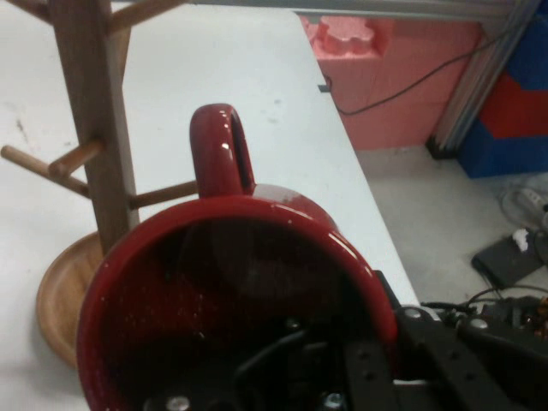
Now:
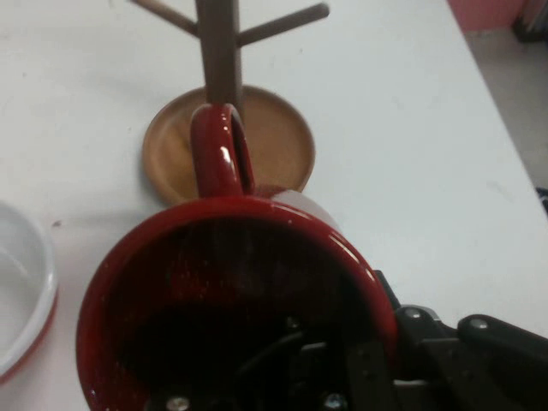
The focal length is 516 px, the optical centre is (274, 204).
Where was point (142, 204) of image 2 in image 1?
[32, 354]
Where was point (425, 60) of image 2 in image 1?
[330, 198]
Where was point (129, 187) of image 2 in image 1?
[20, 335]
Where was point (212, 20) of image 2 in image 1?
[104, 188]
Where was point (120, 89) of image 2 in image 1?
[24, 225]
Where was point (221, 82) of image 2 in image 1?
[116, 238]
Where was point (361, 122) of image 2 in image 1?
hidden
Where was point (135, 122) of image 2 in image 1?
[36, 261]
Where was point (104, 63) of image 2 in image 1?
[11, 198]
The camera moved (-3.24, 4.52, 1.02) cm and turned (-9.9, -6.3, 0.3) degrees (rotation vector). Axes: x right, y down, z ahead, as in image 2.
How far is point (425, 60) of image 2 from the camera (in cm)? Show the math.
Same point in image 1: (330, 198)
Lens distortion: small
Without the rotation = (330, 198) rotated by (9.9, 6.3, -0.3) degrees = (390, 106)
Disparity in y = 106 − 60 = 46 px
Pixels from centre = 106 − 204 = -98 px
Depth = (focal length × move down − pixels from centre × move ahead) ÷ disparity = (516 × 4.52 − (-98) × 1.02) ÷ 46 = (2332.32 − (-99.96)) ÷ 46 = 2432.28 ÷ 46 = 52.9 cm
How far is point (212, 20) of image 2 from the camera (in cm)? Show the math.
Same point in image 1: (104, 188)
Lens distortion: small
Without the rotation = (104, 188) rotated by (9.9, 6.3, -0.3) degrees = (162, 100)
Disparity in y = 100 − 20 = 80 px
Pixels from centre = 100 − 204 = -104 px
Depth = (focal length × move down − pixels from centre × move ahead) ÷ disparity = (516 × 4.52 − (-104) × 1.02) ÷ 80 = (2332.32 − (-106.08)) ÷ 80 = 2438.4 ÷ 80 = 30.5 cm
